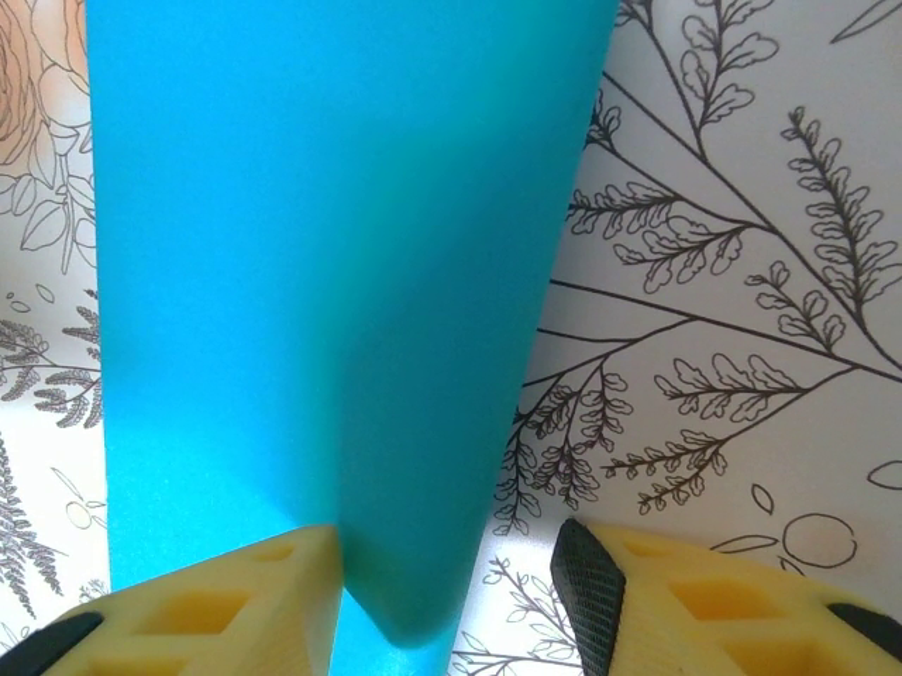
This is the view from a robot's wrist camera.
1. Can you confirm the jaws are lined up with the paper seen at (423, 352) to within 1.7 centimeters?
Nope.
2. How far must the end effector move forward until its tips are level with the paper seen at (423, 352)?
Roughly 1.0 centimeters.
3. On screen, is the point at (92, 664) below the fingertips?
Yep.
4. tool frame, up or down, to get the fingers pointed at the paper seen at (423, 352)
Up.
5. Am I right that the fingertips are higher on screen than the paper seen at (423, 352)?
Nope.
